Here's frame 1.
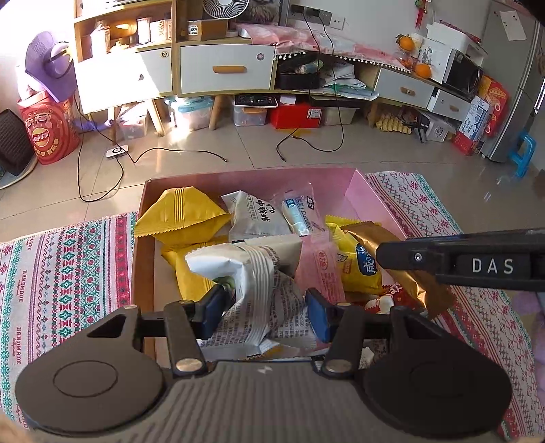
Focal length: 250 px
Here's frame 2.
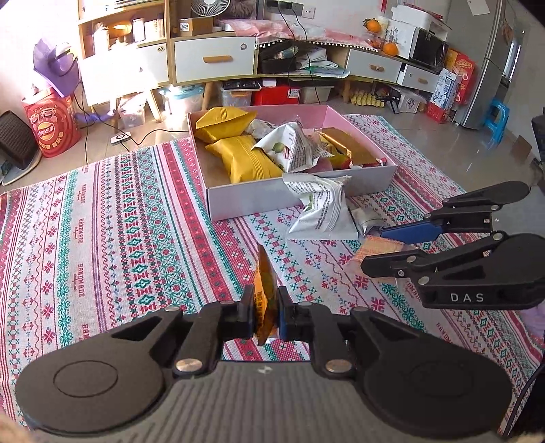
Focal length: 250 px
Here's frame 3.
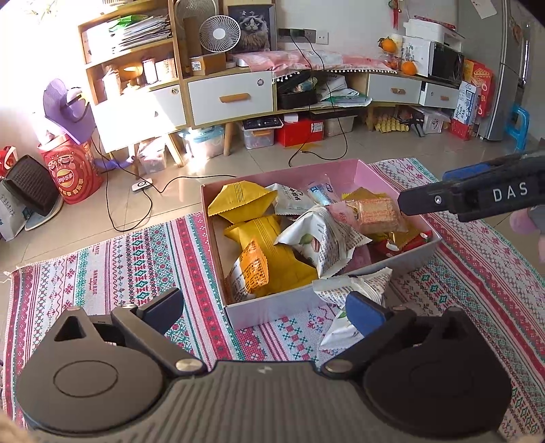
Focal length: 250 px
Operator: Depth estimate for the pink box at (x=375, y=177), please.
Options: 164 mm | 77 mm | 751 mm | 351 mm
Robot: 351 mm
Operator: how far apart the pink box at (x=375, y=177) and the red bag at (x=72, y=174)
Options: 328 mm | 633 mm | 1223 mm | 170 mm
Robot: 1223 mm
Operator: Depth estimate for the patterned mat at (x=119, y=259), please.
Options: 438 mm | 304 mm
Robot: 304 mm
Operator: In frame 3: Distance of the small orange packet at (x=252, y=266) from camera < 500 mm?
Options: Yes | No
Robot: Yes
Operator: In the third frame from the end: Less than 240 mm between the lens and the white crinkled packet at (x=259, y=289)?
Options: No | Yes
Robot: Yes
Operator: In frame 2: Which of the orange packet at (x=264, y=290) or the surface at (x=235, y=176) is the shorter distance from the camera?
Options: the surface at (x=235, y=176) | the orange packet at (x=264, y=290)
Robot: the orange packet at (x=264, y=290)
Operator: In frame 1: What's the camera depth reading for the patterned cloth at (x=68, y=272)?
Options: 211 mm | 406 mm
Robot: 211 mm
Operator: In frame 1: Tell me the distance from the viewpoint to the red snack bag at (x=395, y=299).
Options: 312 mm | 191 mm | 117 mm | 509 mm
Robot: 191 mm
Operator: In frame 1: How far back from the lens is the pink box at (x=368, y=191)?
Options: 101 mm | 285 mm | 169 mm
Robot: 285 mm
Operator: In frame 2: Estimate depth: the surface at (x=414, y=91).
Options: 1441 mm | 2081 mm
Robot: 1441 mm
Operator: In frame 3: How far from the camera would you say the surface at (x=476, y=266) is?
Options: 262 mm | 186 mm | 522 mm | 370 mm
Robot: 262 mm
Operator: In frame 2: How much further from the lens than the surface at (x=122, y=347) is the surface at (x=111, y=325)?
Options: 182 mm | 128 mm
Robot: 128 mm
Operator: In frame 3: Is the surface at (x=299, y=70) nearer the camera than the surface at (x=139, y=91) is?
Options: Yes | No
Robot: No
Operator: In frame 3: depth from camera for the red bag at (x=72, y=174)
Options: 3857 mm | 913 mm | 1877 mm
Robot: 913 mm
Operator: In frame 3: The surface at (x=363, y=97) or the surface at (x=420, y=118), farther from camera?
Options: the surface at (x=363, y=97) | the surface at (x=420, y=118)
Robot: the surface at (x=420, y=118)
